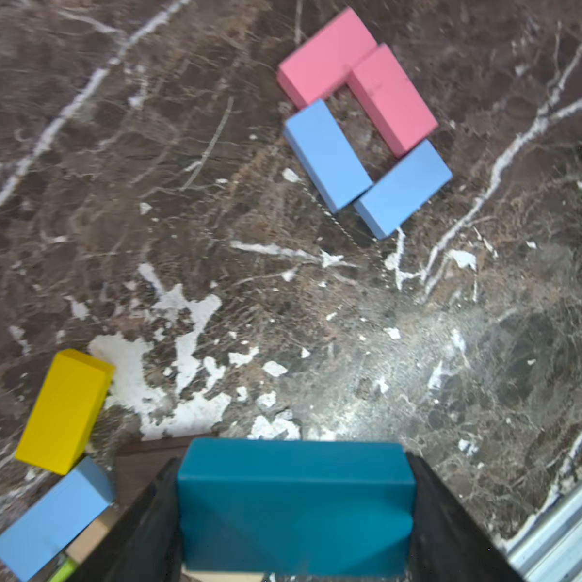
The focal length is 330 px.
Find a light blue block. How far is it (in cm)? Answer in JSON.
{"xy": [52, 519], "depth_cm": 18.7}
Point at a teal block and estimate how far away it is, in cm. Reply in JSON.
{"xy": [296, 505], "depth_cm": 8.0}
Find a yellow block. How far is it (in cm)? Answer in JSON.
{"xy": [64, 410], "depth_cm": 18.8}
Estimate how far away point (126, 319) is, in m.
0.206
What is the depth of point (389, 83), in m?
0.211
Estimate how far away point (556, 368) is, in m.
0.244
